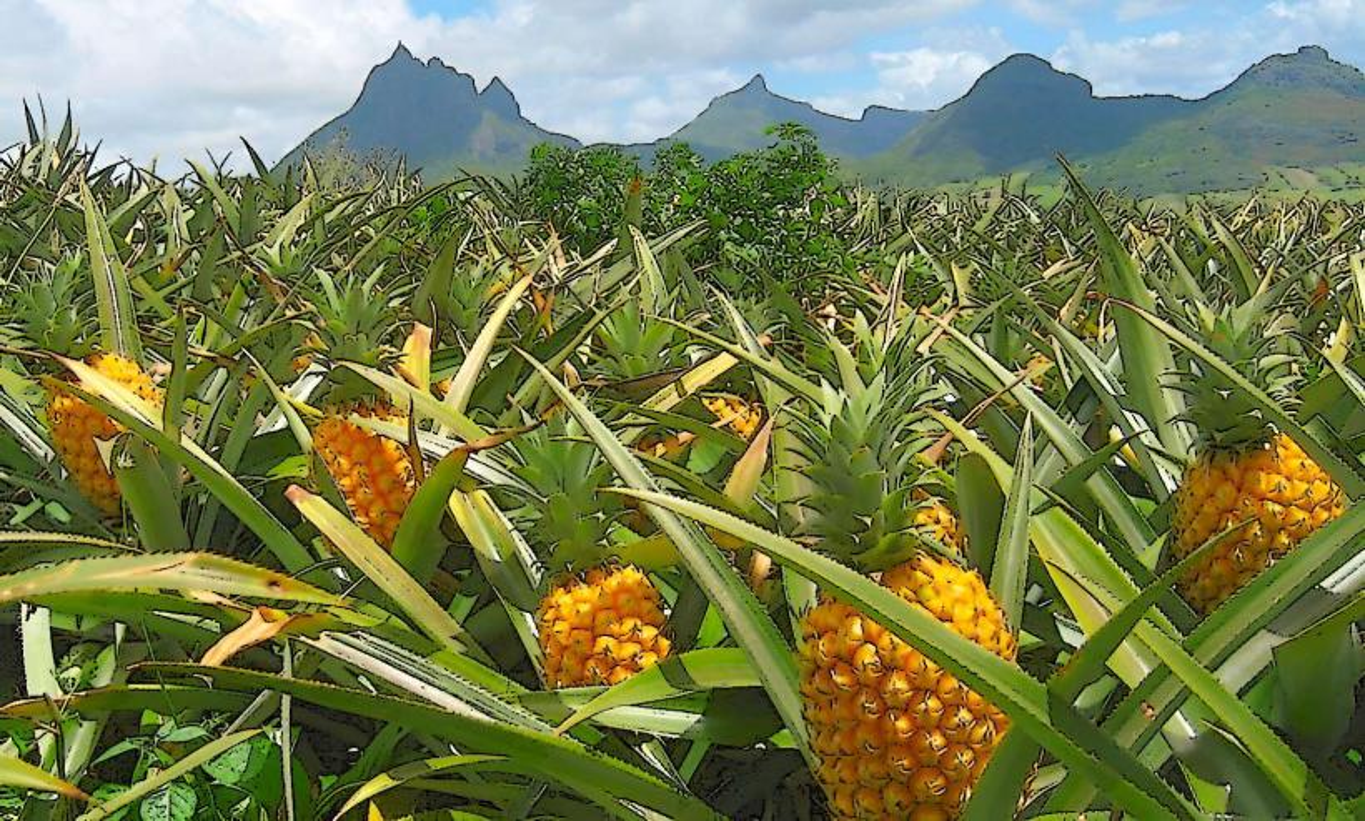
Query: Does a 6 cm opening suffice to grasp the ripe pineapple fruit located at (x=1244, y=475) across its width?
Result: No.
